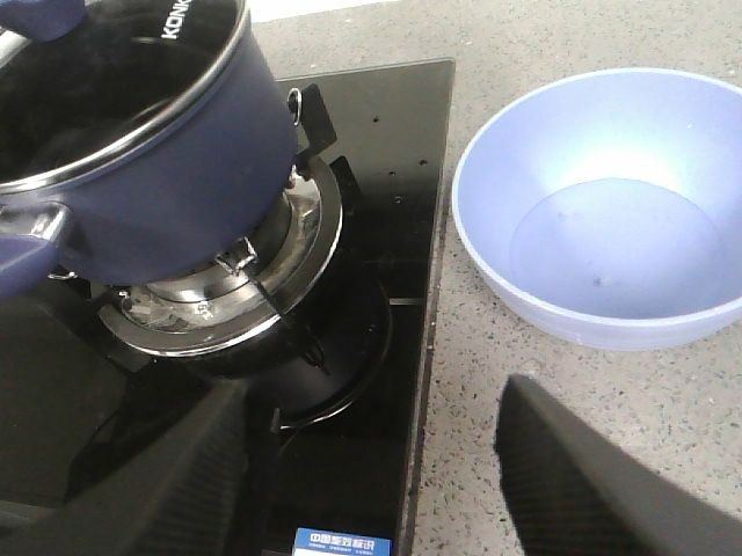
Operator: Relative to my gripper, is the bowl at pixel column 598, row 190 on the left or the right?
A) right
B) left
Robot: A) right
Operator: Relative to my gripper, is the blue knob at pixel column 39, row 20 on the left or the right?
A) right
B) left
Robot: B) left
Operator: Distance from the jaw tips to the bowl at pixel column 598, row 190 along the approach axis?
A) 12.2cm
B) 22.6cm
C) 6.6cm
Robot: B) 22.6cm
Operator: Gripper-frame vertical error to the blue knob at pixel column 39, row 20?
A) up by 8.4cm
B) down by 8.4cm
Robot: A) up by 8.4cm
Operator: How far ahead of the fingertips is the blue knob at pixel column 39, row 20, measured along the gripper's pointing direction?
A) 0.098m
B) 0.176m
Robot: B) 0.176m
